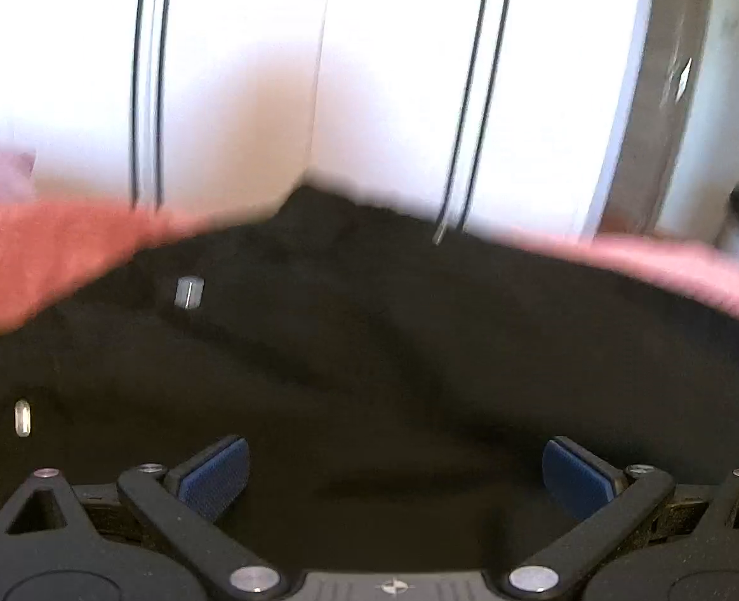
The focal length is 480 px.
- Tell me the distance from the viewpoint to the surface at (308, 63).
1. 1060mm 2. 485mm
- 1
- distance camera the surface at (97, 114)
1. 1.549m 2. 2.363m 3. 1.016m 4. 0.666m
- 3
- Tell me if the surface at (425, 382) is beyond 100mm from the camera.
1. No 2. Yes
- 2
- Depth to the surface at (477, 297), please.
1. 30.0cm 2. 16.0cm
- 1
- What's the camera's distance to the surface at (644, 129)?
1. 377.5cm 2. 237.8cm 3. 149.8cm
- 2
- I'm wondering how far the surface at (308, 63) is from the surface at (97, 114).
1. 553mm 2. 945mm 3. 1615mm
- 1
